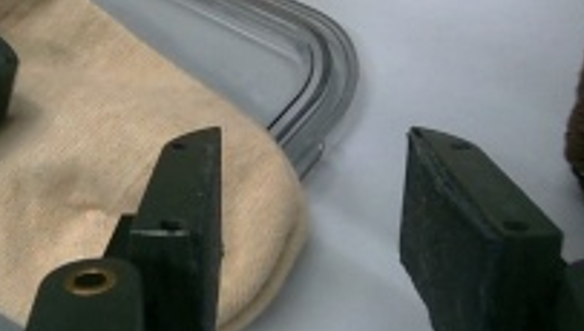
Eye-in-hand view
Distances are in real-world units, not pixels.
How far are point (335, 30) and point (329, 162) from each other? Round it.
4cm
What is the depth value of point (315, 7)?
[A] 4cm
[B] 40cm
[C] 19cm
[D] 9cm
C
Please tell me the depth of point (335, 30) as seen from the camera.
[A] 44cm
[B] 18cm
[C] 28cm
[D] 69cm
B
